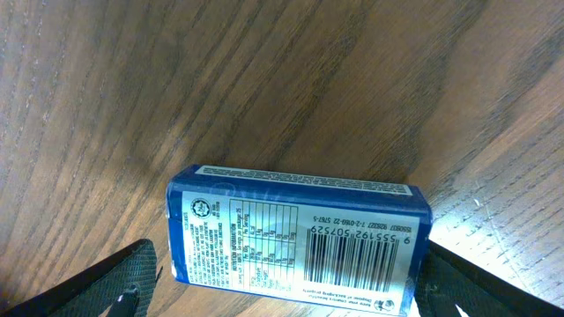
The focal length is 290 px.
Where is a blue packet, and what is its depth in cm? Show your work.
Position in the image: (302, 238)
Endpoints: (168, 221), (423, 253)
Apparent size = √((423 - 168)² + (253 - 221)²) = 257 px
True size ≈ 7.5 cm
Depth = focal length × true size / apparent size = 290 × 7.5 / 257 = 8.5 cm
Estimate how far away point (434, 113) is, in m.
0.086
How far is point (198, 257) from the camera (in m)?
0.092
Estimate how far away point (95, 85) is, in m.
0.104
